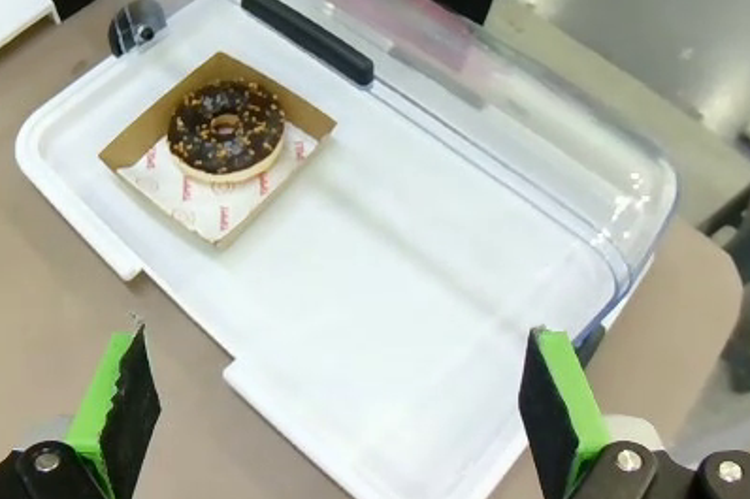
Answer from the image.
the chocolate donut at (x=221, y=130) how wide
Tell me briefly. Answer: Maybe 9.2 centimeters.
